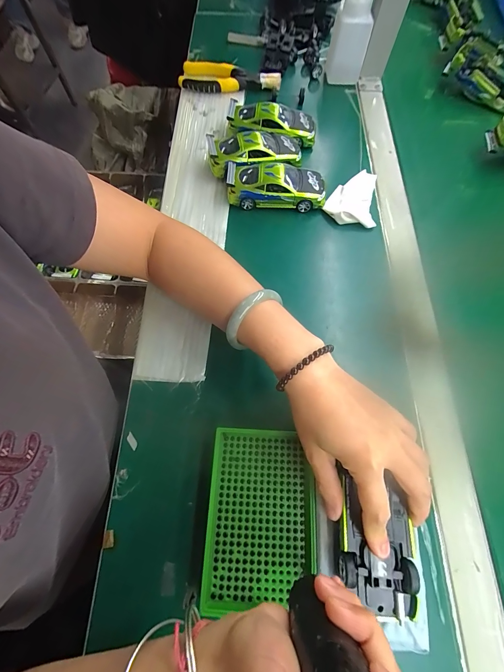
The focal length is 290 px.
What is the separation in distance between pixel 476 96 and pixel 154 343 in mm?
662

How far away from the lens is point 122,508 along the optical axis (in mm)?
268

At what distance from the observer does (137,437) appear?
11.48 inches

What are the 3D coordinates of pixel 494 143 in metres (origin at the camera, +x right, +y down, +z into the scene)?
(0.352, -0.279, 0.422)

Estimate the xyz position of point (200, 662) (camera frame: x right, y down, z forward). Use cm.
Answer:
(-2.9, 18.2, 16.3)

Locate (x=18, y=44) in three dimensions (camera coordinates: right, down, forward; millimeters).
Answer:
(-1355, -1693, 1691)

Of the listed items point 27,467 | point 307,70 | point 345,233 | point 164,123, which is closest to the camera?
point 27,467

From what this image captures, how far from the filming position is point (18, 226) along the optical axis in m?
0.203

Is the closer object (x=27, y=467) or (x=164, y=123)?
(x=27, y=467)

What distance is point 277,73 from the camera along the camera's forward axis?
0.481 meters

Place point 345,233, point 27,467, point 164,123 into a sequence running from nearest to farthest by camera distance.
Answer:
point 27,467, point 345,233, point 164,123

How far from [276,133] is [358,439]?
0.420m

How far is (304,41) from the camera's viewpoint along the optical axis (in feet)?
1.768

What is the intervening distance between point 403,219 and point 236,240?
0.227 metres

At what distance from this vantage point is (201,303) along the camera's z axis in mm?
284

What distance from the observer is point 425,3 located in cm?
62.3

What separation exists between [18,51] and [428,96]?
7.716ft

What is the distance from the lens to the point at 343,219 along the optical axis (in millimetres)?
384

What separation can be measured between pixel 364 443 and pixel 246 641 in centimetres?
12.6

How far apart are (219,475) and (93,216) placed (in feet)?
0.825

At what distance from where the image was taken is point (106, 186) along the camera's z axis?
27.1 cm

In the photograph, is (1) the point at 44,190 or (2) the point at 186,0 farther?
(2) the point at 186,0

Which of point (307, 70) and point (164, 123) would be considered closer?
point (307, 70)
